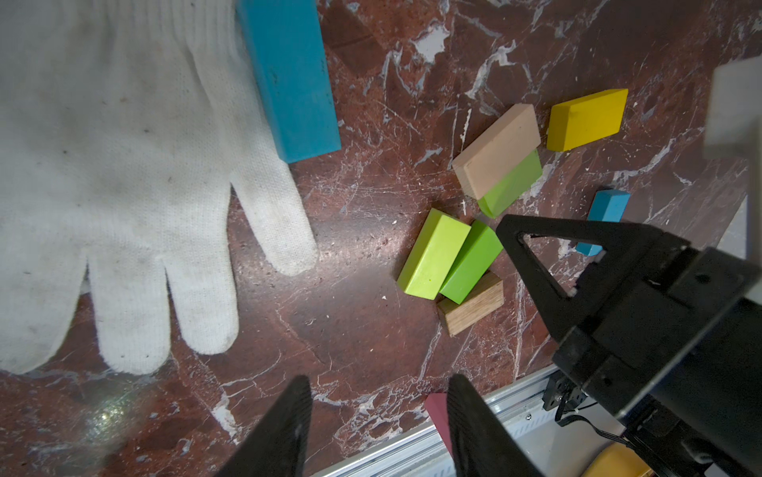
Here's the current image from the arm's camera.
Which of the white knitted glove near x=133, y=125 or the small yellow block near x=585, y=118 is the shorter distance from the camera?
The white knitted glove.
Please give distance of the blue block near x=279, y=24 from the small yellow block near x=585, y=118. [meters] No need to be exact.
Approximately 0.21 m.
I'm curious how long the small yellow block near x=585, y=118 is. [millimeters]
Approximately 63 mm.
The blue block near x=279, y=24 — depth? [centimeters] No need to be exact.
Approximately 11 cm.
